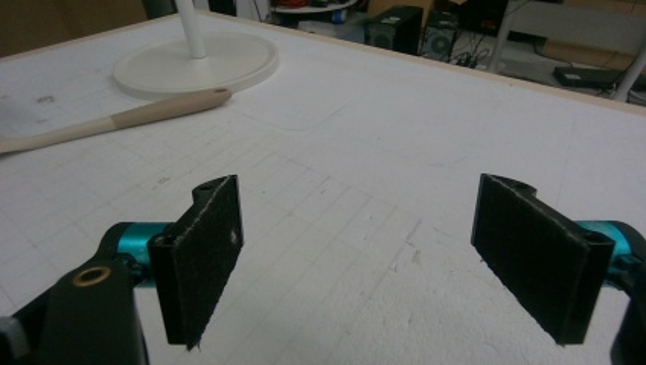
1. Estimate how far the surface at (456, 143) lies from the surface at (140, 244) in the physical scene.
Estimated: 10.9 inches.
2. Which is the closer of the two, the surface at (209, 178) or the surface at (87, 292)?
The surface at (87, 292) sits closer.
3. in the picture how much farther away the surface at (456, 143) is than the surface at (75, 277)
The surface at (456, 143) sits 9.2 inches further back.
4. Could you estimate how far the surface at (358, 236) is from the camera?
The surface at (358, 236) sits about 8.5 inches away.
